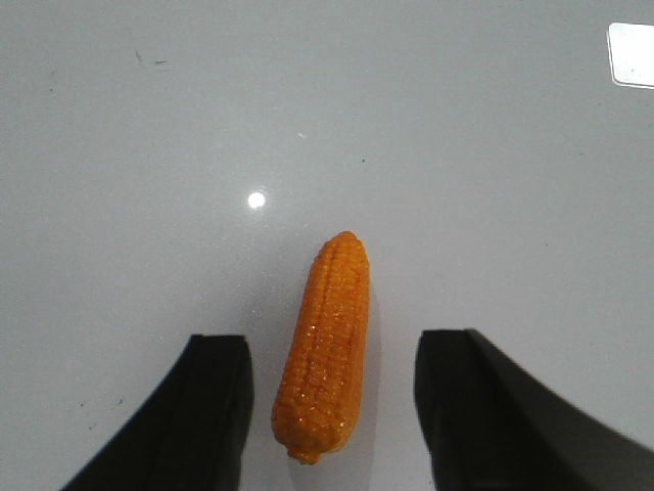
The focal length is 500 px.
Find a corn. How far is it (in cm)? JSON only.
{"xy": [319, 394], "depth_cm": 25.2}
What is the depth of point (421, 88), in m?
0.414
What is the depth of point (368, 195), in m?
0.370
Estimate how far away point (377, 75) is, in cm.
42.3
